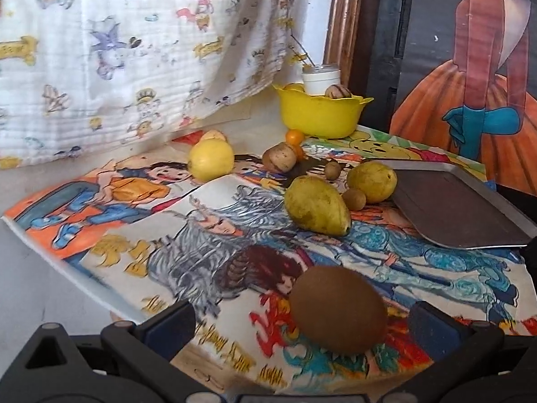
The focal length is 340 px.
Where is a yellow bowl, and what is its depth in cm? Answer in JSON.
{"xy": [325, 117], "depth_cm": 64.9}
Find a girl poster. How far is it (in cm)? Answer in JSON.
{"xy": [491, 76], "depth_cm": 82.9}
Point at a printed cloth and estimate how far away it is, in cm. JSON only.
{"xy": [94, 29], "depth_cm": 26.5}
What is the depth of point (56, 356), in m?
0.073
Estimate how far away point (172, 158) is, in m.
0.471
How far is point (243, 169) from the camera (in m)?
0.479
